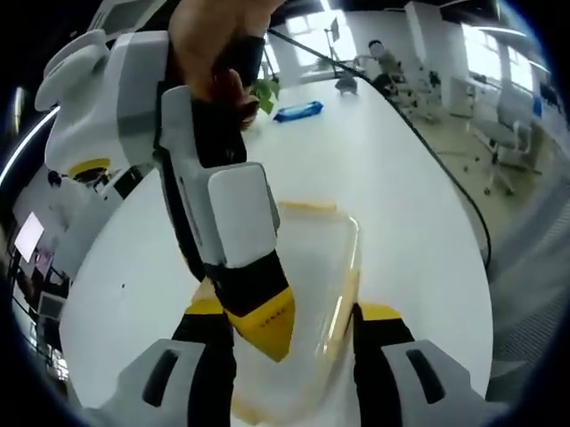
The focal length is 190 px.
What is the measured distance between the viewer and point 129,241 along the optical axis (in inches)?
14.83

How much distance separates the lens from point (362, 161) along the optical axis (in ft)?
1.058

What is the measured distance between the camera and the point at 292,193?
310 mm

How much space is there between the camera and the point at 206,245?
0.209ft

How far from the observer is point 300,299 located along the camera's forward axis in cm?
18.3

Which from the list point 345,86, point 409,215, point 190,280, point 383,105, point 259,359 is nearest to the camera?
point 259,359

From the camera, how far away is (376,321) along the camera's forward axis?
0.250ft

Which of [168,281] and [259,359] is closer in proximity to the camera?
[259,359]

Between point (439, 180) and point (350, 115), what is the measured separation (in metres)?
0.382

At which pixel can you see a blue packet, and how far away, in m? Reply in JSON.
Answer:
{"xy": [298, 111], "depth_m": 0.595}

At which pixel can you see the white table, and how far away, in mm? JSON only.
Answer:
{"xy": [401, 177], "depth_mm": 265}

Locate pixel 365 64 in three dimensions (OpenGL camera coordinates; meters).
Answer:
(1.303, 2.588, -2.318)

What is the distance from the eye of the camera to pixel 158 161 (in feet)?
0.308

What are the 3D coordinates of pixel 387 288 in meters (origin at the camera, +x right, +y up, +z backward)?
(0.098, -0.076, -0.162)

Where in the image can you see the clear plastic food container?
(307, 294)

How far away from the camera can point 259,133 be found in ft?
1.939

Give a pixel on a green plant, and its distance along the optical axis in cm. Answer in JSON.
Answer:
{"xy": [265, 92], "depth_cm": 55.4}

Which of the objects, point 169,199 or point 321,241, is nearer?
point 169,199

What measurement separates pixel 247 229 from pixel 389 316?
8.4cm

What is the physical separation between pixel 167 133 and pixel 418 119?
314.6 centimetres

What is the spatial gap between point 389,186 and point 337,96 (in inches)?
28.23
